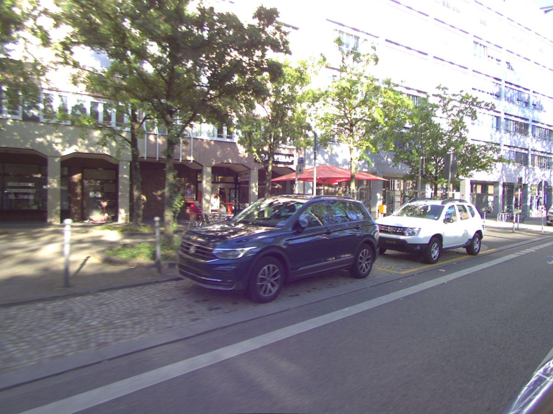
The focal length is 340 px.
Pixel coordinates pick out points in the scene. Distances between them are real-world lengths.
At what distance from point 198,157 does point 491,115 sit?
3161 centimetres

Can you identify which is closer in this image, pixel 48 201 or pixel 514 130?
pixel 48 201

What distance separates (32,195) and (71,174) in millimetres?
2276

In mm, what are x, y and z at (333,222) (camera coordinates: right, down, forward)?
(1044, 272, 6365)

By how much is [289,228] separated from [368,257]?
2.49 meters

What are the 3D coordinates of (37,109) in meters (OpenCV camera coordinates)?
(-7.55, -2.97, 10.62)

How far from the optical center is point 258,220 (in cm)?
603

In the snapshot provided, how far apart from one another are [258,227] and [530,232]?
62.5 feet

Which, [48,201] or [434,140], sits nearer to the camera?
[48,201]

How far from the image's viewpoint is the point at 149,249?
8.47 meters

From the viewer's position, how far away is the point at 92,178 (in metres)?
20.1

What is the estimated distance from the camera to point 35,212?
1830 centimetres

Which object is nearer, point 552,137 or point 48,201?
point 48,201

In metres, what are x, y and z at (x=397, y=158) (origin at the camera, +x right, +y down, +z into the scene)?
(8.58, -3.28, 24.38)

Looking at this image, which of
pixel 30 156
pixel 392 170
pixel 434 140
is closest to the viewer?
pixel 30 156

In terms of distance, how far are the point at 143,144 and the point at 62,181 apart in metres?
5.14

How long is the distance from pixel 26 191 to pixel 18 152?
200 centimetres

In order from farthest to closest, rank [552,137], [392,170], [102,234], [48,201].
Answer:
1. [552,137]
2. [392,170]
3. [48,201]
4. [102,234]

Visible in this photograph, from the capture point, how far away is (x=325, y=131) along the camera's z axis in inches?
478

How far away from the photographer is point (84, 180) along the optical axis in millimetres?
19889

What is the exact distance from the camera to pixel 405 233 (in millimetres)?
8812

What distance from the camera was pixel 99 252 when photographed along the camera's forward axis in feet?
26.3

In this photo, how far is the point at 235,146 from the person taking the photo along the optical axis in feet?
69.4
